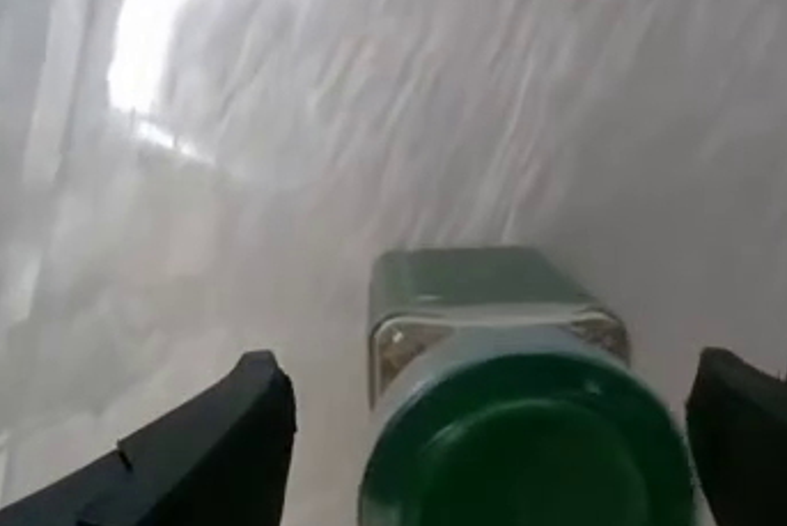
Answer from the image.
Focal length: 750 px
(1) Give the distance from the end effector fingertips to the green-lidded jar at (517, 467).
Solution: The green-lidded jar at (517, 467) is 1.8 cm away.
